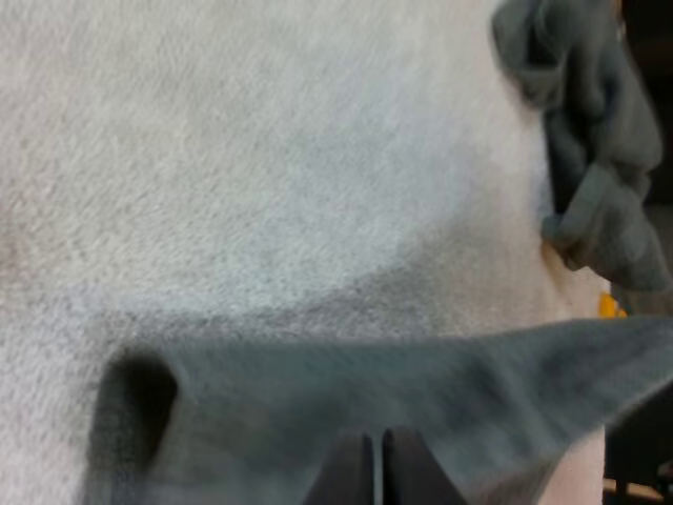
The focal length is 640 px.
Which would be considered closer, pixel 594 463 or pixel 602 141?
pixel 602 141

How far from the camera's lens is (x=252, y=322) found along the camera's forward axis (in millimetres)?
226

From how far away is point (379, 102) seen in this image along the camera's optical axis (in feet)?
0.911

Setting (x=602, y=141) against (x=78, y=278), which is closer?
(x=78, y=278)

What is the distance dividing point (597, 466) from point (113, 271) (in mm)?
523

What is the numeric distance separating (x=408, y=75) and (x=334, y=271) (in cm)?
10.1

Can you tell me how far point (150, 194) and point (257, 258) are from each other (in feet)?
0.159

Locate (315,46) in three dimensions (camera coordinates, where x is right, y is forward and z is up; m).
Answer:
(-0.013, 0.242, 0.082)

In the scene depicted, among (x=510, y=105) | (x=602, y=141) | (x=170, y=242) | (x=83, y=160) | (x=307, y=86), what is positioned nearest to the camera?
(x=83, y=160)

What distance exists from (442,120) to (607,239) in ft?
0.600

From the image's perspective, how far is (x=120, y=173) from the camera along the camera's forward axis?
18.1cm

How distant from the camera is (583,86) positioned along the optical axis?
0.429 meters

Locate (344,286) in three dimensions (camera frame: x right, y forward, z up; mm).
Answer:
(-2, 268, -9)

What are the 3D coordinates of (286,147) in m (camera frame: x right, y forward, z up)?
(-0.023, 0.234, 0.042)

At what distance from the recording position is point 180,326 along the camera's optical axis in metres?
0.202

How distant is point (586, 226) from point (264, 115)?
273mm

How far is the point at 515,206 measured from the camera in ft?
1.309

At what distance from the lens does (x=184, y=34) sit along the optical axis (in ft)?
0.640

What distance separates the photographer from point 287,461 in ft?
0.656

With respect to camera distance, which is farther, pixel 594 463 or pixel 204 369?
pixel 594 463

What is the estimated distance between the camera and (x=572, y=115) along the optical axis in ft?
1.462

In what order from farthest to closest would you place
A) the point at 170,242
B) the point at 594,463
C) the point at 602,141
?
the point at 594,463, the point at 602,141, the point at 170,242

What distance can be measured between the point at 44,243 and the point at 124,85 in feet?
0.162
